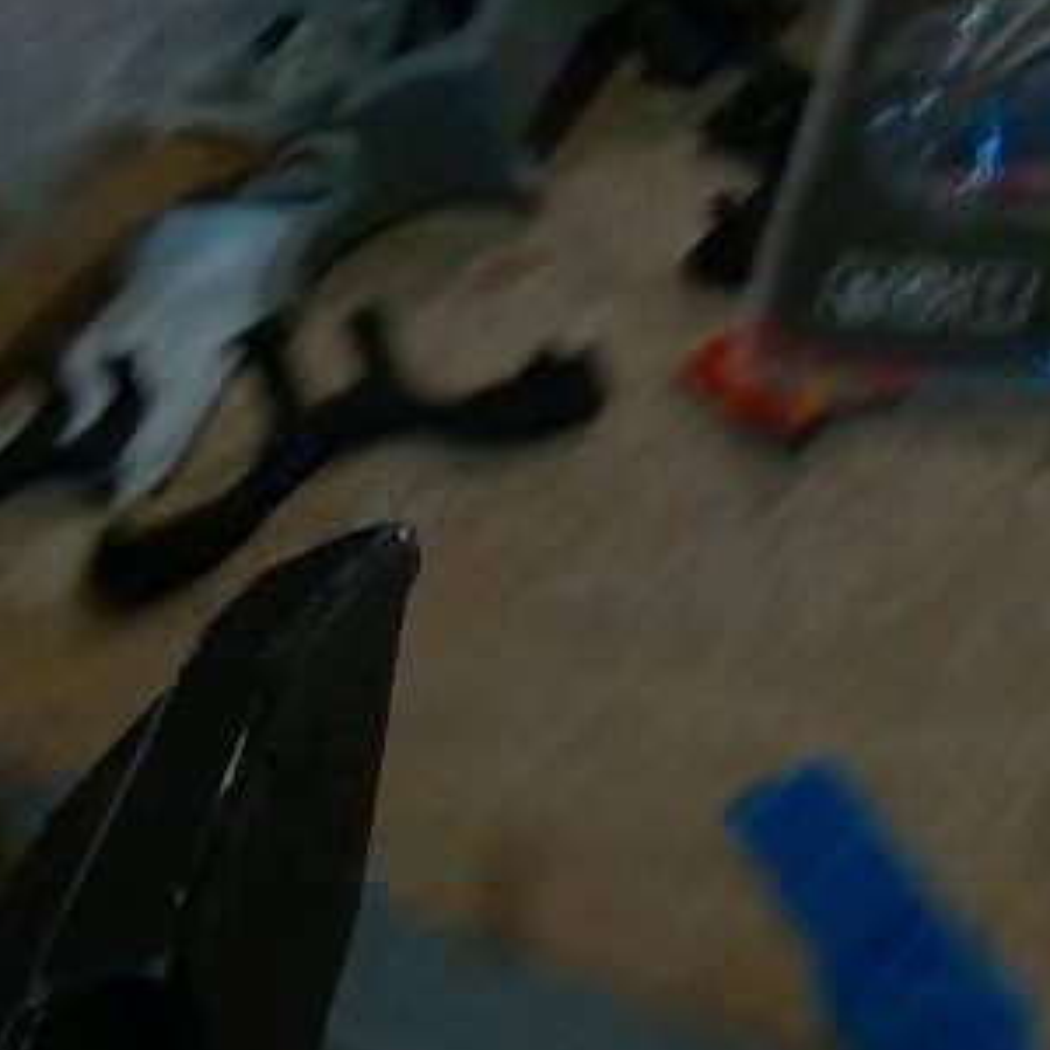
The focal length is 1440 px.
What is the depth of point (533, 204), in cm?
29.7
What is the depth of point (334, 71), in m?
0.334
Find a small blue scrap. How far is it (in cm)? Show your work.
Location: (880, 943)
Edges: (830, 1017), (983, 940)
Apparent size = √((983 - 830)² + (1017 - 940)²) = 171 px
Real size ≈ 1.9 cm
Depth = focal length · real size / apparent size = 1440 · 1.9 / 171 = 16.0 cm
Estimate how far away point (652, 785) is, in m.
0.184
